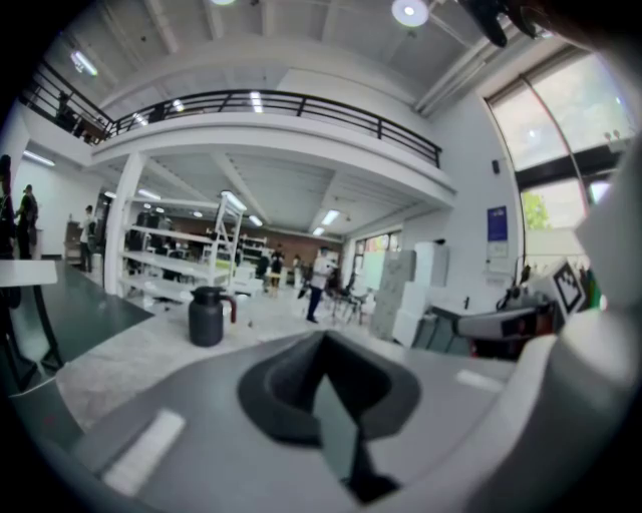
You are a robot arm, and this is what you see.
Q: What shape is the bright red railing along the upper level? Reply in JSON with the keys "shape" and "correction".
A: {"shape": "curved in this fisheye view", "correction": "The railing is black, not bright red."}
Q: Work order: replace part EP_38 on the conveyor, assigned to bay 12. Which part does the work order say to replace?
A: EP_38
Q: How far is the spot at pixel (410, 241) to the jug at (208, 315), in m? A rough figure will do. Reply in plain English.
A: Just about 3.5 metres.
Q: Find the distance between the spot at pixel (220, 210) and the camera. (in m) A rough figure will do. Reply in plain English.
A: I'd say 1.5 metres.
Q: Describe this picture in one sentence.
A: A fisheye view shows a bright, high-ceilinged workspace with a railed mezzanine, white shelving, several people in the background and a dark jug on a surface near the camera.
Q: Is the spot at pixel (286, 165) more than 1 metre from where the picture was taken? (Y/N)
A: Y
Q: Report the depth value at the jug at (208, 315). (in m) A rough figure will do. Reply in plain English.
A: It's roughly 0.4 metres from the lens.
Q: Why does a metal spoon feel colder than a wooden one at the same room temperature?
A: Metal conducts heat away from your hand faster than wood does.
